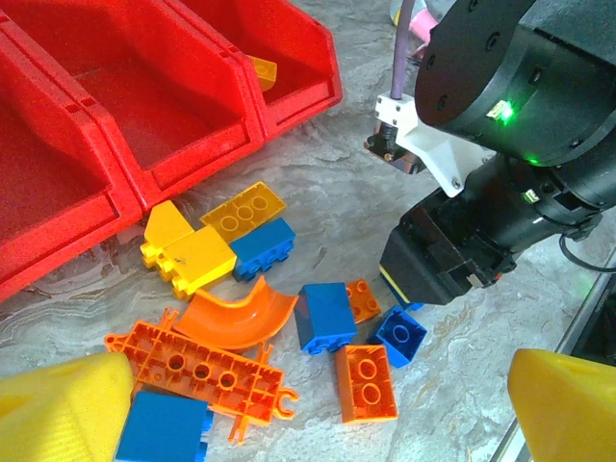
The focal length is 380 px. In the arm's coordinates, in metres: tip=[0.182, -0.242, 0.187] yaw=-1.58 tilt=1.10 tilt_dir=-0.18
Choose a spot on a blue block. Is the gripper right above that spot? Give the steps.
Blue block: at (165, 427)
Going straight down, the gripper lands at: (231, 445)
Error right in the picture ≈ -0.037 m
Error up in the picture ≈ 0.005 m
Picture right, in the arm's axes = (cos(yaw), sin(yaw)) = (cos(-1.58), sin(-1.58)) = (-0.009, -1.000)
Picture up, in the arm's axes = (-sin(yaw), cos(yaw)) = (1.000, -0.009)
Move = error right · picture right + error up · picture up = -0.037 · (-0.009, -1.000) + 0.005 · (1.000, -0.009) = (0.005, 0.037) m
New position = tip + move = (0.182, -0.242) + (0.005, 0.037) = (0.187, -0.205) m
Distance to move = √(0.005² + 0.037²) = 0.037 m
Lined up (within 0.02 m)? 0.037 ≥ 0.02, so no
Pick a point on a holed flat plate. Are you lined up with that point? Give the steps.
Holed flat plate: at (197, 366)
Going straight down, the gripper lands at: (231, 445)
Error right in the picture ≈ -0.026 m
Error up in the picture ≈ 0.040 m
Picture right, in the arm's axes = (cos(yaw), sin(yaw)) = (cos(-1.58), sin(-1.58)) = (-0.009, -1.000)
Picture up, in the arm's axes = (-sin(yaw), cos(yaw)) = (1.000, -0.009)
Move = error right · picture right + error up · picture up = -0.026 · (-0.009, -1.000) + 0.040 · (1.000, -0.009) = (0.040, 0.026) m
New position = tip + move = (0.182, -0.242) + (0.040, 0.026) = (0.222, -0.216) m
Distance to move = √(0.040² + 0.026²) = 0.048 m
Lined up (within 0.02 m)? 0.048 ≥ 0.02, so no
